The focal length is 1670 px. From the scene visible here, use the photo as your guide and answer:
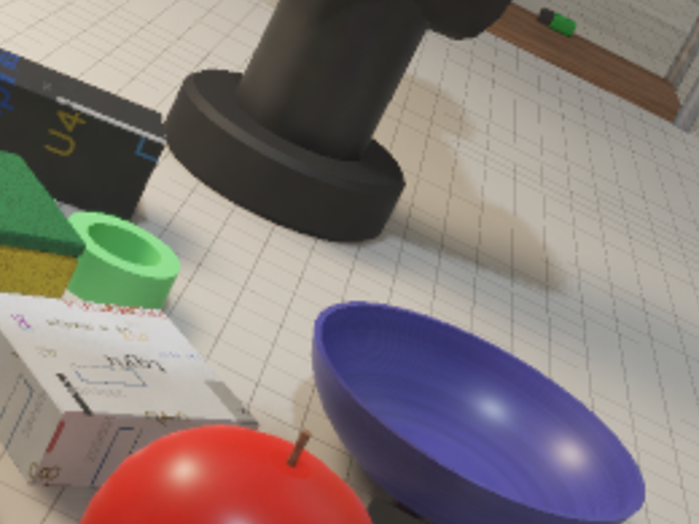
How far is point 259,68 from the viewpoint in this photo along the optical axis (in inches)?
33.08

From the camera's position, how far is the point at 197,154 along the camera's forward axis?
82.7 cm

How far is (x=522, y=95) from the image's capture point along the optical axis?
4.598ft

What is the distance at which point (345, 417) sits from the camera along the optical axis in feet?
1.95

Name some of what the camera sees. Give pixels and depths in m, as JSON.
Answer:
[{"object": "bowl", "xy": [469, 428], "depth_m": 0.688}, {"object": "box", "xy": [81, 382], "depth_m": 0.523}]

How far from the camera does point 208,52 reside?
1059 millimetres
